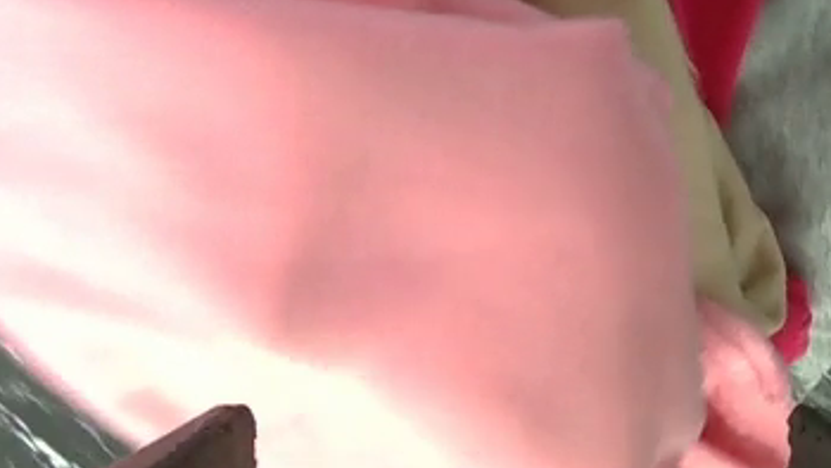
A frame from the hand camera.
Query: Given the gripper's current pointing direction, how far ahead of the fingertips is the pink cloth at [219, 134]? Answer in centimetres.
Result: 3.3 centimetres
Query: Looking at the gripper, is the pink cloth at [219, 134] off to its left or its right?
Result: Left
